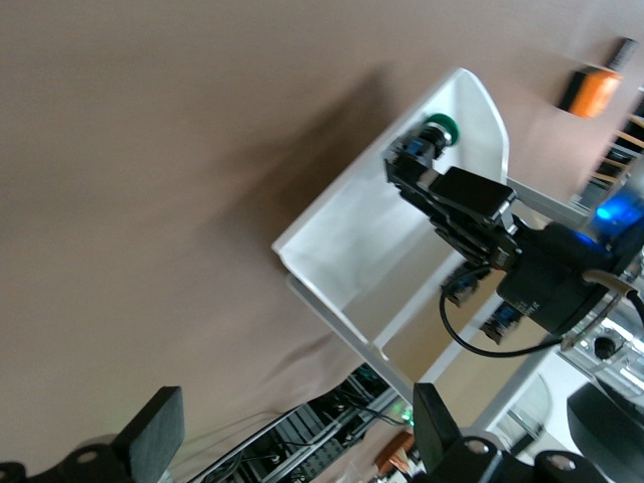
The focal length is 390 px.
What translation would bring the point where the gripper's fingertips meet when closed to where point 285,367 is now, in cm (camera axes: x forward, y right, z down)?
(52.7, -6.0, 15.4)

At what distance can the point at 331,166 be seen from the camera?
462 millimetres

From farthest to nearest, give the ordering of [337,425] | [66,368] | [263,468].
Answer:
[337,425] > [263,468] > [66,368]

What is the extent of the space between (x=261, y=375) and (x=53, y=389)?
0.323 m

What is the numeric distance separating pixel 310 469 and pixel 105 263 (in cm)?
83.8

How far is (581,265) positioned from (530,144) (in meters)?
0.659

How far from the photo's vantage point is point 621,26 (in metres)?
0.796

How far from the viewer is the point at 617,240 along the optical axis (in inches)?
12.16

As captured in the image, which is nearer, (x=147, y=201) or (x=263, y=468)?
(x=147, y=201)

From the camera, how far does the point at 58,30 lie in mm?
231

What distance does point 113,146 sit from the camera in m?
0.288

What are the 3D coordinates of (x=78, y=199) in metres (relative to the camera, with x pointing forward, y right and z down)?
(0.294, -0.187, -0.035)

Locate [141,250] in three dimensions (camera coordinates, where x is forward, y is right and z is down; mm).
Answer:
(356, -169, 4)

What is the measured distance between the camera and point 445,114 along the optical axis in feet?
1.287

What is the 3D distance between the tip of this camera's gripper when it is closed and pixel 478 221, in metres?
0.222

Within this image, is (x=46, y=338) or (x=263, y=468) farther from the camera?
(x=263, y=468)

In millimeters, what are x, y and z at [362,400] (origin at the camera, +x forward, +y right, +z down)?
(977, 94, 390)

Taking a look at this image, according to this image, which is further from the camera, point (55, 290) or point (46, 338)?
point (46, 338)

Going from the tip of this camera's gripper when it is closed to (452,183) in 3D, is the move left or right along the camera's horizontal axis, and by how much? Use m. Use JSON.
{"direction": "right", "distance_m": 0.117}

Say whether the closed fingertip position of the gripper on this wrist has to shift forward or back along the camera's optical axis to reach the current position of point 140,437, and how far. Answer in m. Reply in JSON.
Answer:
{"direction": "back", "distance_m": 0.048}

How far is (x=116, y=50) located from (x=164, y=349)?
1.067 feet

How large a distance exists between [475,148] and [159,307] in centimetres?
39.0

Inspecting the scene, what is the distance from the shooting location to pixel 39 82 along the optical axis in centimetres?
23.8

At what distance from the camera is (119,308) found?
377mm

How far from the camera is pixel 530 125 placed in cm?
79.1

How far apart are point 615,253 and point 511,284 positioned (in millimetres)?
79

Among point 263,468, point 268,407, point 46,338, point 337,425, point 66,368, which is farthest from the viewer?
point 337,425
